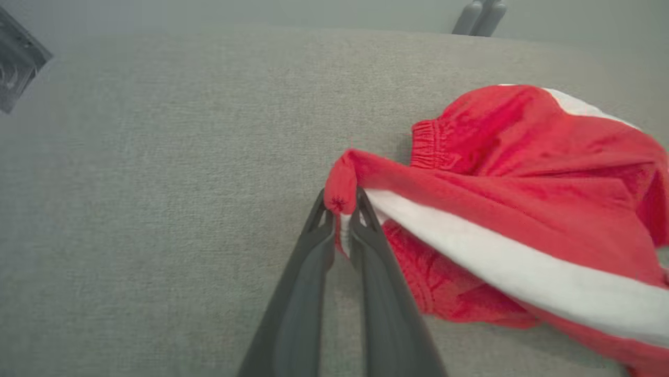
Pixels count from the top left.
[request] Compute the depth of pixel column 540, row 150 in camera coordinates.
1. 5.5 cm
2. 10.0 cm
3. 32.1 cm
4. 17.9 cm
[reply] 4. 17.9 cm
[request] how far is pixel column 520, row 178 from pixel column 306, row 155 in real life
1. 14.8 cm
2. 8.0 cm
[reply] 1. 14.8 cm
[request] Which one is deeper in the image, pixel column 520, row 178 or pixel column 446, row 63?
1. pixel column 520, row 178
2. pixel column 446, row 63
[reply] 2. pixel column 446, row 63
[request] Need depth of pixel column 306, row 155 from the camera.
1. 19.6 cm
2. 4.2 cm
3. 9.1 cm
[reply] 1. 19.6 cm
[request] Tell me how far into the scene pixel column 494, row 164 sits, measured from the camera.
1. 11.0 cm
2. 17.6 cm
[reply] 2. 17.6 cm
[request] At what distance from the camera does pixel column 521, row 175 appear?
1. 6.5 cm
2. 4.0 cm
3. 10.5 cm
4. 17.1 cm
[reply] 4. 17.1 cm
